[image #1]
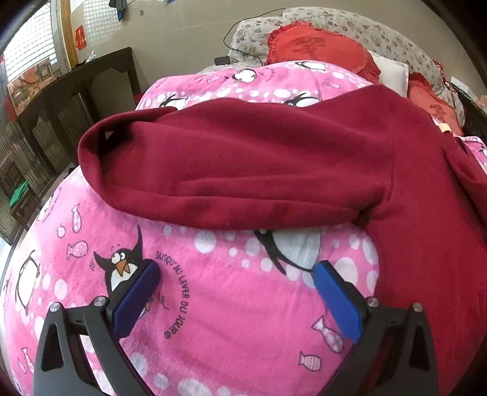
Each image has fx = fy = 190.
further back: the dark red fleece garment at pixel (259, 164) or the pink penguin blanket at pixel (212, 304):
The dark red fleece garment.
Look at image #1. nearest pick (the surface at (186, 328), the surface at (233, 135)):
The surface at (186, 328).
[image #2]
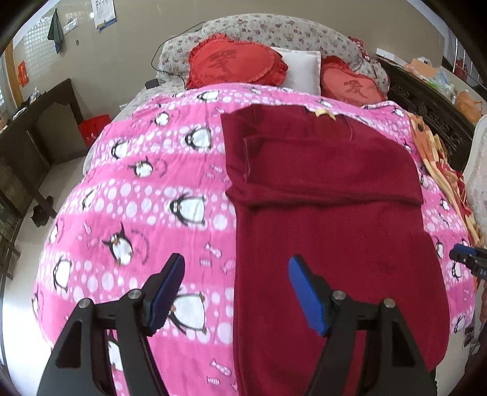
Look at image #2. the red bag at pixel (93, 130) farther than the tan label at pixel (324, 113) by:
81.0 centimetres.
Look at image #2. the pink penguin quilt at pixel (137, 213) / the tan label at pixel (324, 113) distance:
37.5 centimetres.
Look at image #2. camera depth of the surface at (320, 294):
7.4 centimetres.
